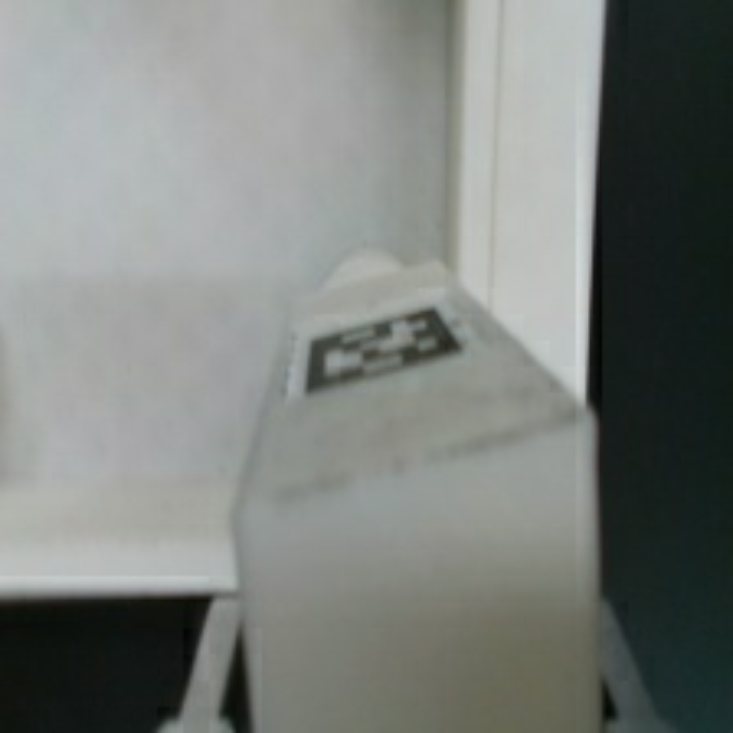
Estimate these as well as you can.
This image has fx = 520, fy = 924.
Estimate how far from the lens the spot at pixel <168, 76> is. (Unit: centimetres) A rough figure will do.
Approximately 13 centimetres
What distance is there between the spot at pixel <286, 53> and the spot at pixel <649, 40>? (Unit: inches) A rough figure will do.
Approximately 4 inches
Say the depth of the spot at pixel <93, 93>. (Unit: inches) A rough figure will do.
Approximately 5 inches
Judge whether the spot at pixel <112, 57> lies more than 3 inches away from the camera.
Yes
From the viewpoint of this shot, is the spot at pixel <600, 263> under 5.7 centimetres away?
No
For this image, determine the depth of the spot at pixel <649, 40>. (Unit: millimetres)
Approximately 134 millimetres
